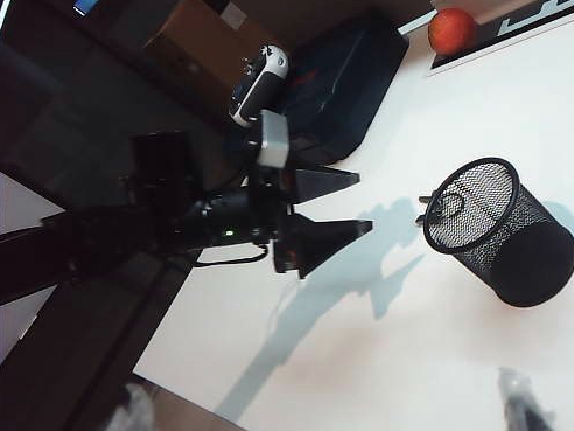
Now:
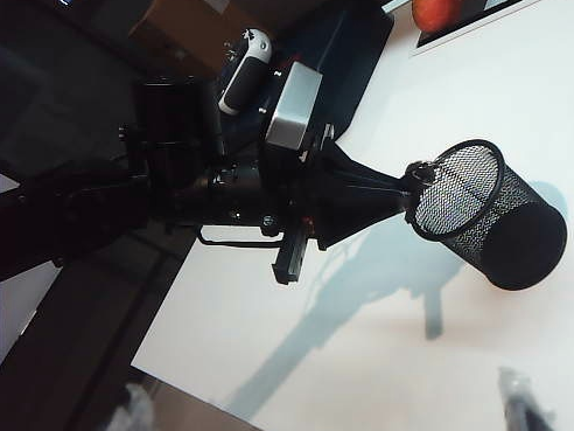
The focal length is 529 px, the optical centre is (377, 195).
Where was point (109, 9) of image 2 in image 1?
[126, 22]
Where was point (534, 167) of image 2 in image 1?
[545, 188]
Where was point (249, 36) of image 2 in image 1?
[267, 52]
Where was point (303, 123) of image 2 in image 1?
moved
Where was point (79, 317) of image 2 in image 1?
[79, 324]
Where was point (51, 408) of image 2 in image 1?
[46, 414]
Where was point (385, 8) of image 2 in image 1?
[401, 30]
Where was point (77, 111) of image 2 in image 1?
[89, 119]
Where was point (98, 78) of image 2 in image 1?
[112, 88]
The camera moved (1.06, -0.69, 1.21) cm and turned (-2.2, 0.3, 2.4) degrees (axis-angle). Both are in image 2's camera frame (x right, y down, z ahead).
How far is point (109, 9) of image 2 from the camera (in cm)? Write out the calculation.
Same point in image 1: (126, 22)
Lens distortion: small
With the camera's turn undone = (126, 22) rotated by (2.2, -0.3, -2.4) degrees = (112, 10)
Shift in x = 112 - 109 = 3 px, too small to triangulate
Depth by eye ~ 284.7 cm
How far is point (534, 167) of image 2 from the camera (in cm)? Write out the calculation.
Same point in image 1: (545, 188)
Lens distortion: small
With the camera's turn undone = (545, 188) rotated by (2.2, -0.3, -2.4) degrees = (541, 161)
Shift in x = 541 - 534 = 7 px, too small to triangulate
Depth by eye ~ 50.2 cm
